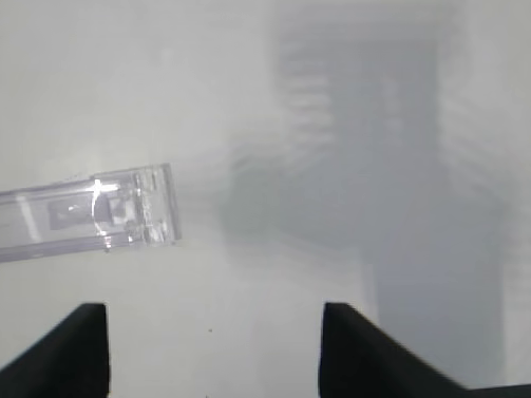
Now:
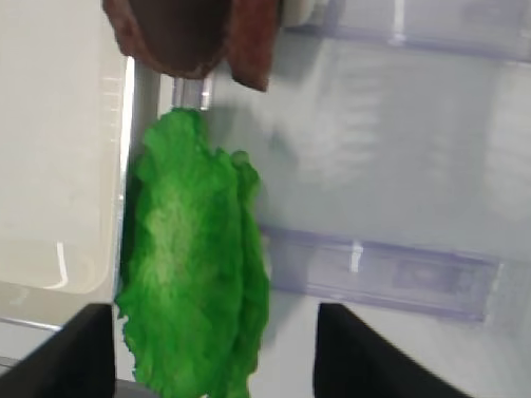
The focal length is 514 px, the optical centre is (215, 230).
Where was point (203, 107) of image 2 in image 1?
out of view
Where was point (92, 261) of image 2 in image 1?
out of view
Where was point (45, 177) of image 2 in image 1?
out of view
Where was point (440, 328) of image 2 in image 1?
[114, 259]
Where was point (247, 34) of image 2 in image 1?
out of view
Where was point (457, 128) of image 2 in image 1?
[40, 56]
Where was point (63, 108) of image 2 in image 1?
out of view
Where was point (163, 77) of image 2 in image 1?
out of view
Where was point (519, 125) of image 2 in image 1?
[94, 36]
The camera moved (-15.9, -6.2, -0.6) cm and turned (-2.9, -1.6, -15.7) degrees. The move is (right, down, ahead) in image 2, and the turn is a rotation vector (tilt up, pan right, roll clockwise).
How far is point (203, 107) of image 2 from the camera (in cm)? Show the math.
Same point in image 1: out of view, so can't triangulate
Depth by eye ≈ 25.0 cm
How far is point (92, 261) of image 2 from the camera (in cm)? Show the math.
Same point in image 1: out of view, so can't triangulate
Depth by eye ≈ 27.7 cm
